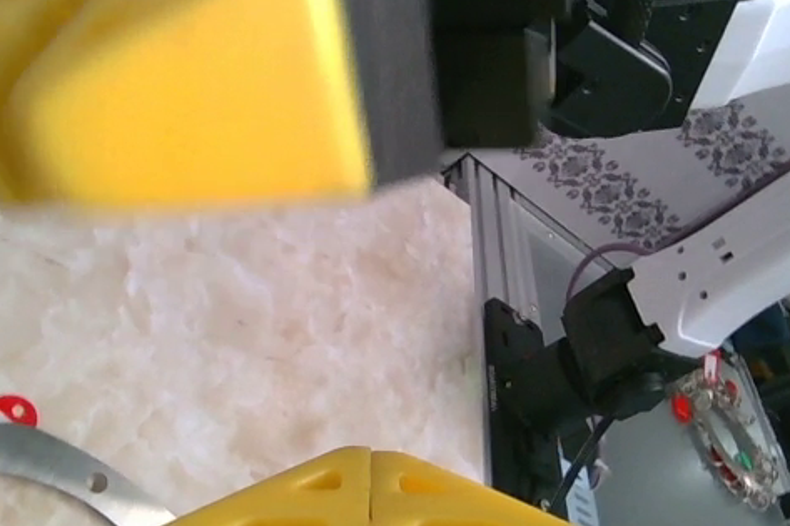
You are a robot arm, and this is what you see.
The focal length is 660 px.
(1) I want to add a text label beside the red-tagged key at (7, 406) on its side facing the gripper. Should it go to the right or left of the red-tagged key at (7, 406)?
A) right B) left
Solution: A
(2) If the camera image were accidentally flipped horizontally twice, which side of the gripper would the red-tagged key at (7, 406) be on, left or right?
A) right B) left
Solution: B
